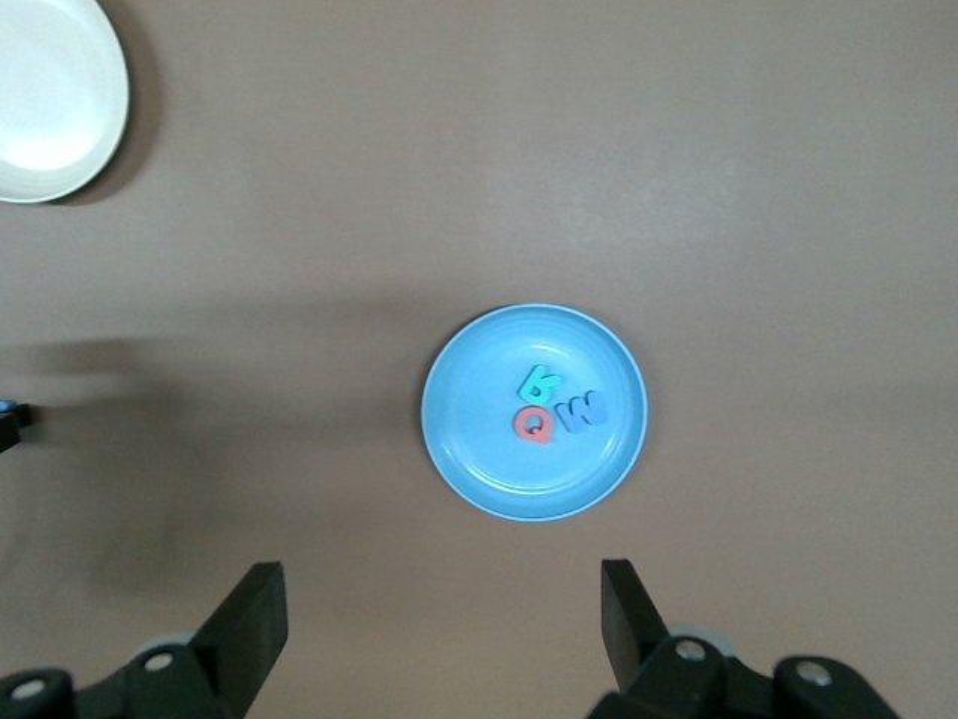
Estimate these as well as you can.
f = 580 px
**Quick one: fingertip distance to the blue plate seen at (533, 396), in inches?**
Something like 14.3 inches.

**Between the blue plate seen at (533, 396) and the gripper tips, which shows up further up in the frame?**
In the frame, the blue plate seen at (533, 396) appears further up.

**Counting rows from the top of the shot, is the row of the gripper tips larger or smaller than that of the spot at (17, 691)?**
The row number is smaller for the gripper tips.

